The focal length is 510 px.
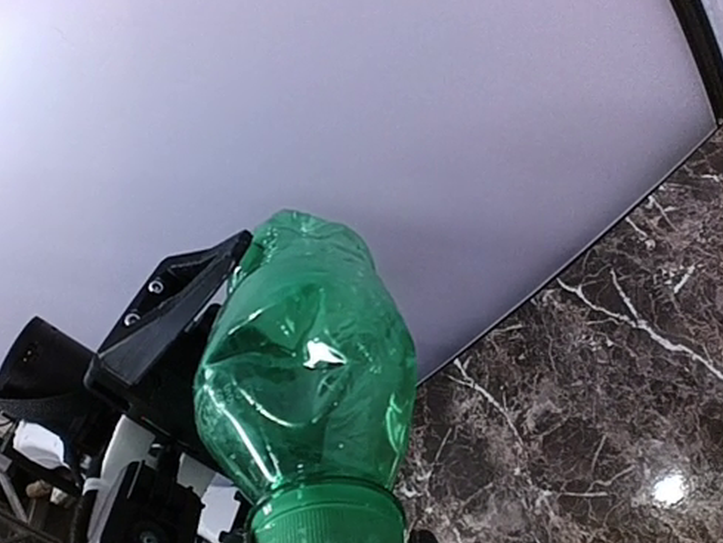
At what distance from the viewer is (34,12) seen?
1.232ft

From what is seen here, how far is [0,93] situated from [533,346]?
0.64 meters

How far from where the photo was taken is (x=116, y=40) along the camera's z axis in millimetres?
413

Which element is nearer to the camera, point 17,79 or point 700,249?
point 17,79

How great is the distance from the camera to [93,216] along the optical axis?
1.601ft

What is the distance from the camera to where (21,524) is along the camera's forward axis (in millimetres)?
2498

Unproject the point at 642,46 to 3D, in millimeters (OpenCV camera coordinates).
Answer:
(351, -281, 525)

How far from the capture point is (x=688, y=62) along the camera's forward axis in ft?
1.78

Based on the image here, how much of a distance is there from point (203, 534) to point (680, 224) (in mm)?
611

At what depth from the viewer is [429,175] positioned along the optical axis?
54.9 centimetres

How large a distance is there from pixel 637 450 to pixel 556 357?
150 millimetres

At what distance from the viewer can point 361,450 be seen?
0.10m

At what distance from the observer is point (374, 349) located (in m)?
0.11

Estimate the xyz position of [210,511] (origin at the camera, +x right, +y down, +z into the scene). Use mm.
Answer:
(-145, 233, 440)

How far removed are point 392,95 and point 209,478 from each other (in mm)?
412

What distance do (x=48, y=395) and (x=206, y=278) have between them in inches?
5.83

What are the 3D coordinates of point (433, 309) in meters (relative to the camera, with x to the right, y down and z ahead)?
(0.091, 0.048, 0.633)

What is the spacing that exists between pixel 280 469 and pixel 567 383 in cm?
46.4

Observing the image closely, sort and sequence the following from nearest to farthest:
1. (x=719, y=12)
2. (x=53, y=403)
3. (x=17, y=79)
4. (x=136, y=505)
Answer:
(x=136, y=505), (x=53, y=403), (x=17, y=79), (x=719, y=12)

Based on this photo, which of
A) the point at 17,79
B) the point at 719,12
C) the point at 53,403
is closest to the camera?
the point at 53,403

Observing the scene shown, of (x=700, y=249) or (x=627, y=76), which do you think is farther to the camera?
(x=627, y=76)

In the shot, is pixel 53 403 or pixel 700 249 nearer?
pixel 53 403

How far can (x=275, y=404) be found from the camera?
10.2 centimetres
